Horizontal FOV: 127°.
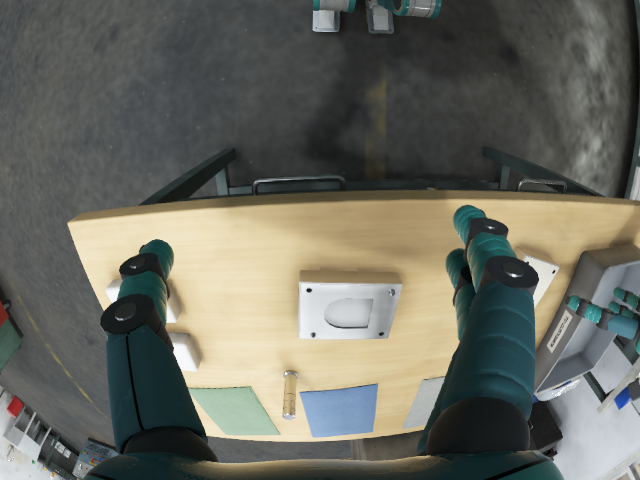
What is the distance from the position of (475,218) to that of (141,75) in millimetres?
1315

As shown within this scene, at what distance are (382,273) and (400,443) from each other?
0.56 meters

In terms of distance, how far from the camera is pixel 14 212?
1.12 meters

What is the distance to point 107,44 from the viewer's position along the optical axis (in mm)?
810

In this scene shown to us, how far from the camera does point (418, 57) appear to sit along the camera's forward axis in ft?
3.02

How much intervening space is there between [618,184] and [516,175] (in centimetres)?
101.7

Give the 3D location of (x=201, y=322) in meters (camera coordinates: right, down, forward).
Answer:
(-0.183, 0.127, 0.409)

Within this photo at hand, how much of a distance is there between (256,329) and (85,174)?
1.33 metres

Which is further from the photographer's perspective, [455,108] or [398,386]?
[455,108]

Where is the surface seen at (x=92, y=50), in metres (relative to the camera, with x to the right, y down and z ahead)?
(-1.020, -0.849, 0.808)

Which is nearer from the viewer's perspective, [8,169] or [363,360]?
[363,360]

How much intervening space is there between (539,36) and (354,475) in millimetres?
1610

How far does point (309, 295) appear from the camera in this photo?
351 mm

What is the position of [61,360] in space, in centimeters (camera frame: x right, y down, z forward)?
(-243.0, 113.3, 177.4)

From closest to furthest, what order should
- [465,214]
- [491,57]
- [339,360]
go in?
[465,214]
[339,360]
[491,57]

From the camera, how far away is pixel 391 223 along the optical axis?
1.121 feet

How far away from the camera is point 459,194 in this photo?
34.6 centimetres

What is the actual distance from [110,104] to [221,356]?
1.20 metres

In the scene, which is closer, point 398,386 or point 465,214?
point 465,214

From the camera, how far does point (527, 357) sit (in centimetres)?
4.4

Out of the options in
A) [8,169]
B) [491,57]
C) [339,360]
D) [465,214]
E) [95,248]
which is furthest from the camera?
[8,169]

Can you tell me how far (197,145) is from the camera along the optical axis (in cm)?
106.0

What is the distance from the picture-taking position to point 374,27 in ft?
2.79
